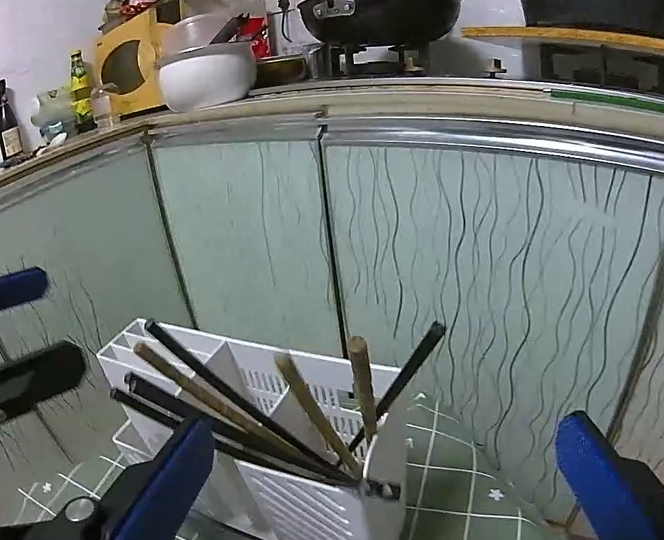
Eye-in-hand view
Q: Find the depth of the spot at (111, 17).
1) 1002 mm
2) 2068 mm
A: 1) 1002 mm
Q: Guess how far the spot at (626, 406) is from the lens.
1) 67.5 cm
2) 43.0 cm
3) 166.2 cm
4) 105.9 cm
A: 2) 43.0 cm
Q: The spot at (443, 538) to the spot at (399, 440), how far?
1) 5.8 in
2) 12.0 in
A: 1) 5.8 in
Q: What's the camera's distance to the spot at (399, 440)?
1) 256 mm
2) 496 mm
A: 1) 256 mm
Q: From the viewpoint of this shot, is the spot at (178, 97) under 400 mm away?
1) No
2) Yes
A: 1) No
